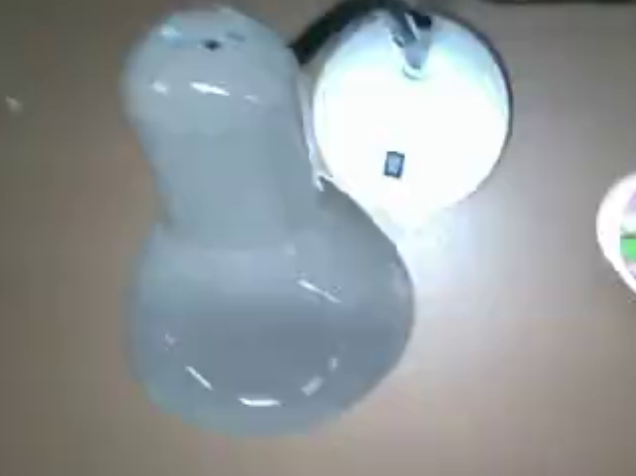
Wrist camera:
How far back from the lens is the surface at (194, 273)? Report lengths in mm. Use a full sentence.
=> Measured from the camera, the surface at (194, 273) is 265 mm away.
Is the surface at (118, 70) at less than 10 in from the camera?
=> No
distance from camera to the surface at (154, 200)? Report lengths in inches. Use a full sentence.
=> The surface at (154, 200) is at a depth of 23.7 in.
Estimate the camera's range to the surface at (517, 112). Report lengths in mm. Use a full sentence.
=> From the lens, the surface at (517, 112) is about 537 mm away.
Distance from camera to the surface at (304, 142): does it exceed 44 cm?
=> No
